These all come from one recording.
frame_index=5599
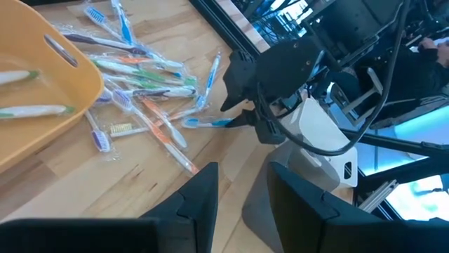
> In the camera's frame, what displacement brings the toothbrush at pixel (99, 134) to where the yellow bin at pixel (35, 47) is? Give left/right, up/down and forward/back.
5.1cm to the left, 10.0cm up, 4.0cm back
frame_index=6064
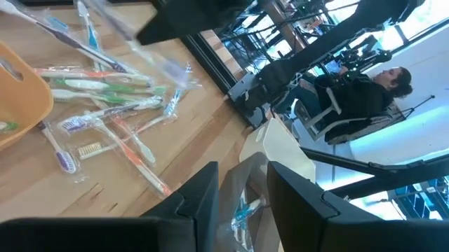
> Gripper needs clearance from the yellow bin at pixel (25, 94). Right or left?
right
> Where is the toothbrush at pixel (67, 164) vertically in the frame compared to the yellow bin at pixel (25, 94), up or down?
down
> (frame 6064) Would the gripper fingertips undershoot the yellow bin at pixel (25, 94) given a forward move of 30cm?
no
